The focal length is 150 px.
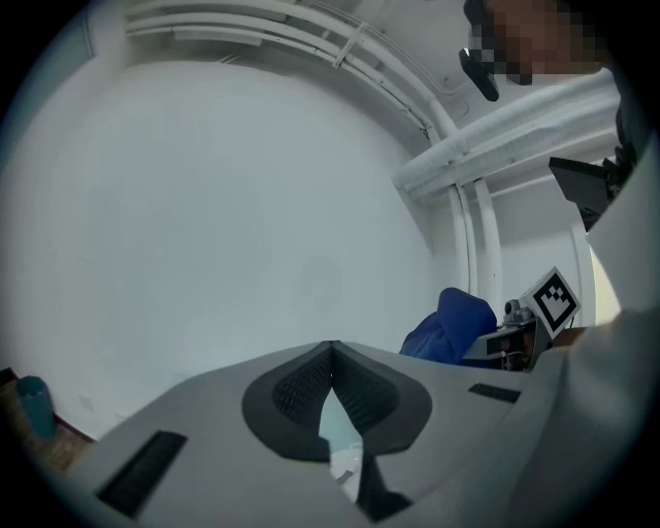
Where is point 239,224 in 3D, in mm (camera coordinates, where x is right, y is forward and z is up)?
(-346, 545, 158)

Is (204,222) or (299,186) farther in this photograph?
(299,186)

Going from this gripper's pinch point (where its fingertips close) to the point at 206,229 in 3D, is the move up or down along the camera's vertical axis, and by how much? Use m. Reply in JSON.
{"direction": "up", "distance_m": 0.185}

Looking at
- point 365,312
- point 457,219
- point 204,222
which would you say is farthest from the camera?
point 457,219

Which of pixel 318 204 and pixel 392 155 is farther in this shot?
pixel 392 155

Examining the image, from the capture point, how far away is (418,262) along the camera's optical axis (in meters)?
1.081

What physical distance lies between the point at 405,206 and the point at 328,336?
106.6 centimetres

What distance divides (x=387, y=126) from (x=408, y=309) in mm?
1724

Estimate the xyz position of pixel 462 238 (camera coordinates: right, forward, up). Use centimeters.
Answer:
(87.1, 83.2, 17.2)

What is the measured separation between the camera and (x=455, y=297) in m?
0.190

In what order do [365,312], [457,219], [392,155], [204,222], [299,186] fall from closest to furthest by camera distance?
1. [204,222]
2. [299,186]
3. [365,312]
4. [457,219]
5. [392,155]

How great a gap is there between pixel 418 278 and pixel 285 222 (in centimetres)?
98.4

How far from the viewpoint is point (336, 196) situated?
2.558ft

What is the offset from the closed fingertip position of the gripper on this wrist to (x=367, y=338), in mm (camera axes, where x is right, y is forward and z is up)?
(194, 657, -338)

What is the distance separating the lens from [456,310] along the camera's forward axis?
172 mm

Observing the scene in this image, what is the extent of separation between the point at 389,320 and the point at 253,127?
4.271 feet

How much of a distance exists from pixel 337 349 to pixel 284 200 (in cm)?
67.5

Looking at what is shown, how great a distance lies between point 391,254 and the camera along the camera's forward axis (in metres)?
0.931

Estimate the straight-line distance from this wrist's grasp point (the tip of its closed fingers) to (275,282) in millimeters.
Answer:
526

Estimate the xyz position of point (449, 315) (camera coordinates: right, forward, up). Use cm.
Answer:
(16.3, 17.7, -6.8)

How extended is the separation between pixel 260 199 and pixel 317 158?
0.414 metres

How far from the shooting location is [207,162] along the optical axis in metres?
0.490

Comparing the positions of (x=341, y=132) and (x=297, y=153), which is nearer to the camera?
(x=297, y=153)

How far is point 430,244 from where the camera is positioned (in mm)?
1220

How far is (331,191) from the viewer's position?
2.521 ft

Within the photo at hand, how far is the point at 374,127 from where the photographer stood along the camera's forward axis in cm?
109.1

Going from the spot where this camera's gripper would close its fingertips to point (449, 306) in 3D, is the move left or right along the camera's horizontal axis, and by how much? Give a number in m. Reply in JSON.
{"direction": "right", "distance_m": 0.162}
